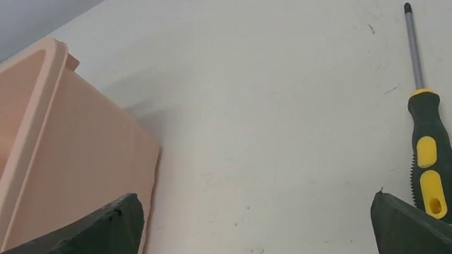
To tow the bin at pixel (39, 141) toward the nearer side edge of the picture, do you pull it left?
Yes.

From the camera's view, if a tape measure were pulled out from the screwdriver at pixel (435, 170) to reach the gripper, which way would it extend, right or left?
Left.

